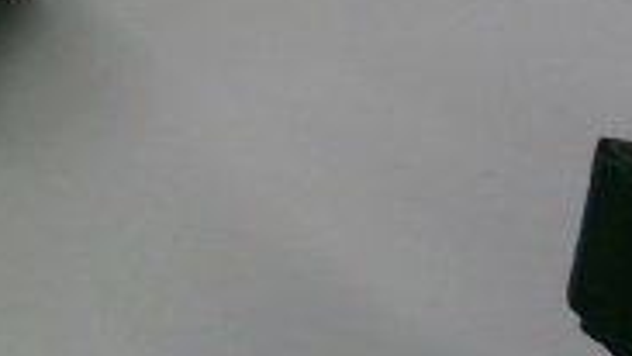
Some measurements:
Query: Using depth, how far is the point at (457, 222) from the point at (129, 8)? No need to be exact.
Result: about 0.13 m
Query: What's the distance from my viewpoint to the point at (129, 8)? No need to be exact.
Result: about 0.26 m
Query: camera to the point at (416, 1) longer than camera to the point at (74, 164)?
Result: yes
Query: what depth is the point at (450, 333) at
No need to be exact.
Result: about 0.19 m
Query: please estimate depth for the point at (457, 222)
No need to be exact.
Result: about 0.20 m
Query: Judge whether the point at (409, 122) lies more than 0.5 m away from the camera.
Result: no
